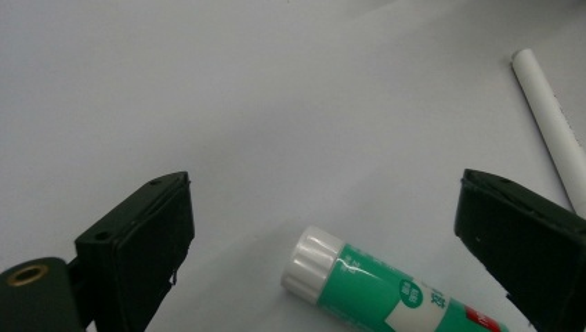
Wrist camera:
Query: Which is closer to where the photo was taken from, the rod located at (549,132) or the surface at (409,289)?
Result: surface at (409,289)
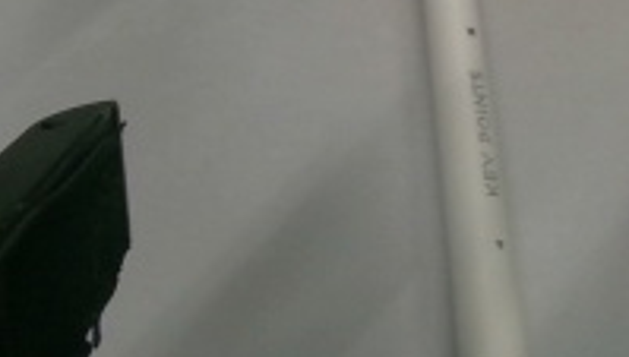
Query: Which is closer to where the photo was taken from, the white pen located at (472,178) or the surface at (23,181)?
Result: surface at (23,181)
